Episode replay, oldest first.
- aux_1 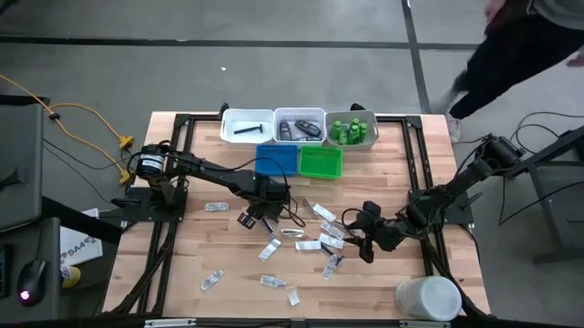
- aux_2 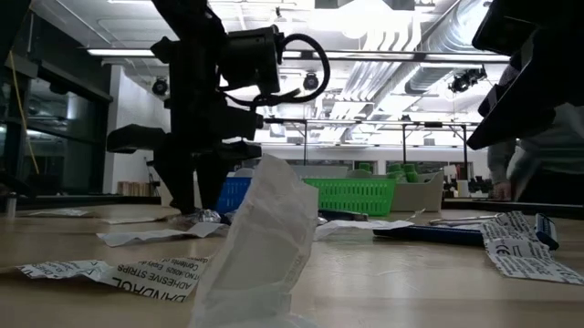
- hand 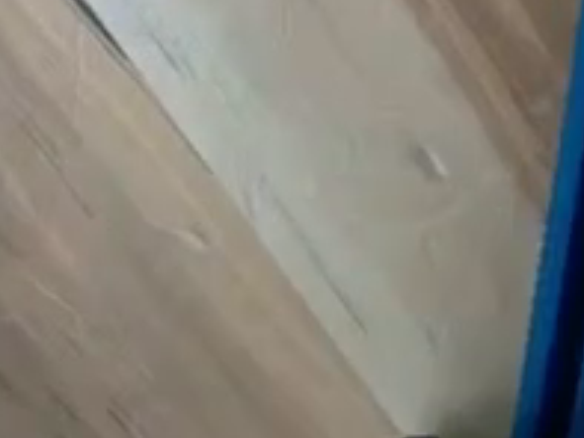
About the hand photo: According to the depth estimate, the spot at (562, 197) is 0.087 m from the camera.
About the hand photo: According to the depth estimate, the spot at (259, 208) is 0.099 m from the camera.
